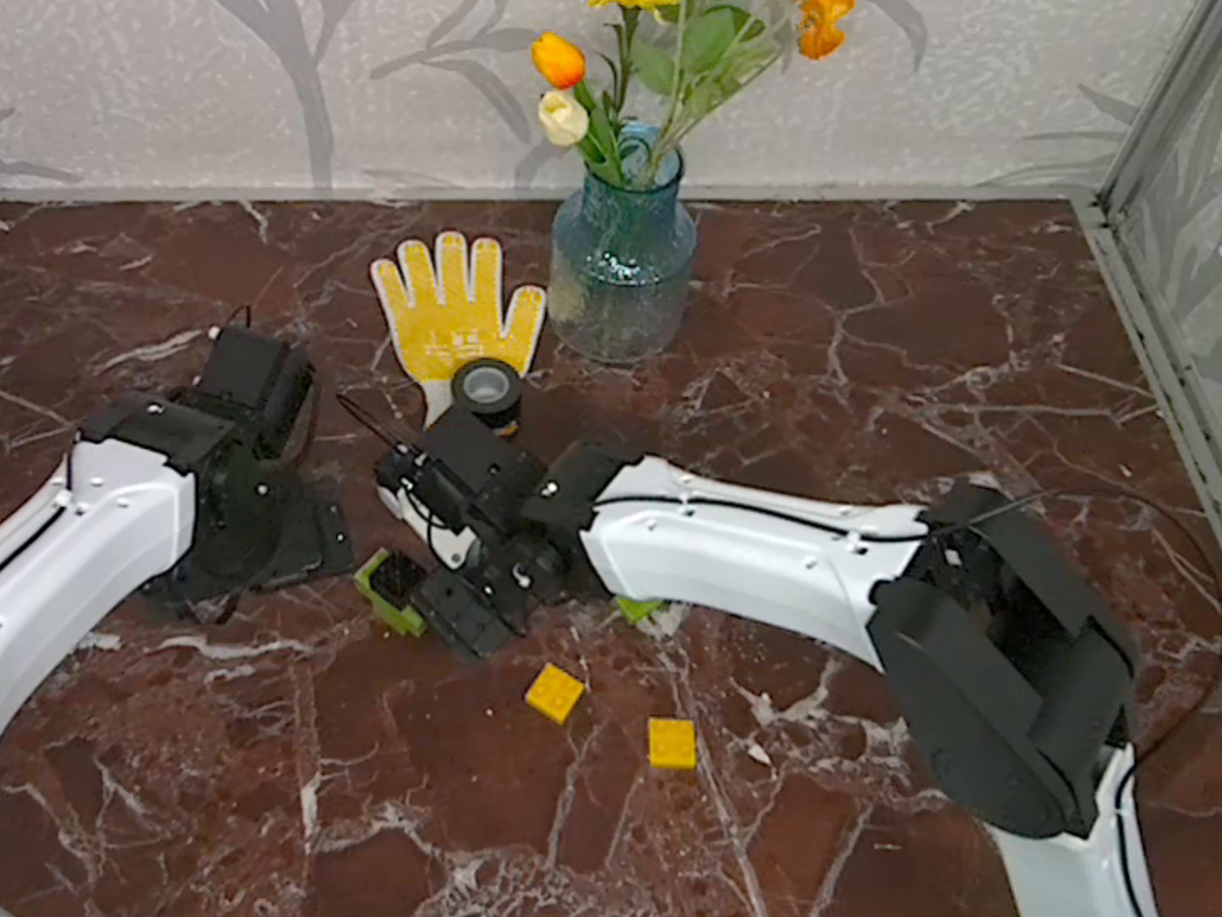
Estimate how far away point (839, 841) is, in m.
0.847
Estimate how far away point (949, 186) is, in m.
1.282
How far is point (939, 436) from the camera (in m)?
1.061
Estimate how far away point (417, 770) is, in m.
0.879
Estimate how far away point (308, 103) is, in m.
1.193
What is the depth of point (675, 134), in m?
0.996
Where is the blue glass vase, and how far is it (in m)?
(620, 252), 1.040 m
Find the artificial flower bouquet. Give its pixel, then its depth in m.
(675, 59), 0.968 m
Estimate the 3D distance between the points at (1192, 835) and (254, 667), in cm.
66.4
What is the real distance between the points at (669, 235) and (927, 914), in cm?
52.6
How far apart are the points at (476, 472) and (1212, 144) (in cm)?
82.7
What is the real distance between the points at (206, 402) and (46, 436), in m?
0.414
